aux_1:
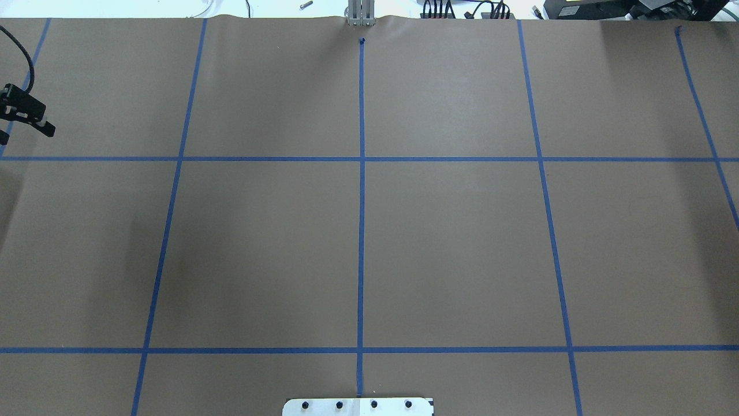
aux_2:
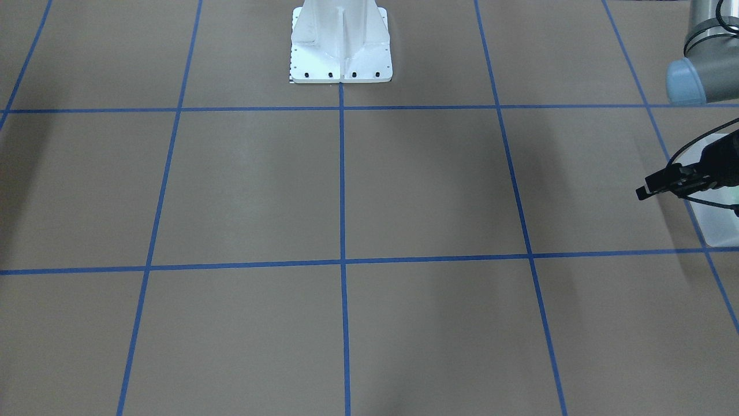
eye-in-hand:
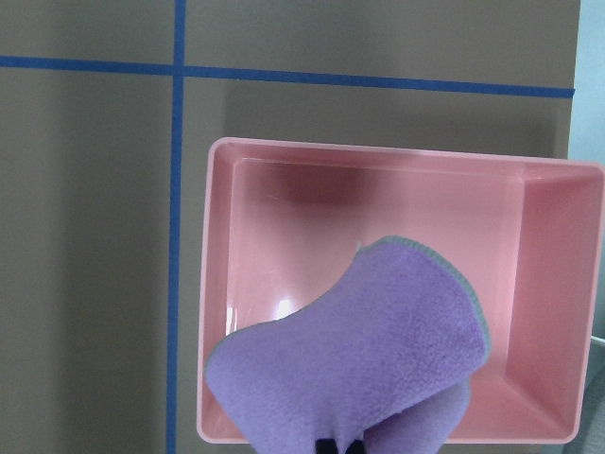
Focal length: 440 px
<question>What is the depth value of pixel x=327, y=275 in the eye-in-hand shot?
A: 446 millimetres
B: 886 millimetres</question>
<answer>A</answer>
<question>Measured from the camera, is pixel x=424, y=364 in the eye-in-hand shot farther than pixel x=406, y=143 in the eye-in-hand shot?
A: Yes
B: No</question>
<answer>B</answer>
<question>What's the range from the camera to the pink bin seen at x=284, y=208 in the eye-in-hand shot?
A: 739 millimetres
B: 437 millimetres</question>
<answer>B</answer>
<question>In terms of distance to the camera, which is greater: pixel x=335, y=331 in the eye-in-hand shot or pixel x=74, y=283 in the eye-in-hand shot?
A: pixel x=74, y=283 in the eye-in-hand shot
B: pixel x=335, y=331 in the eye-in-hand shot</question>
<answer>A</answer>
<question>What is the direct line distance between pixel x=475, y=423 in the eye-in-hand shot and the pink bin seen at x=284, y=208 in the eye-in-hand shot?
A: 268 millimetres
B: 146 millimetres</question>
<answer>A</answer>
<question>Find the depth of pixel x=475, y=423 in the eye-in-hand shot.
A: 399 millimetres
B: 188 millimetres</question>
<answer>A</answer>
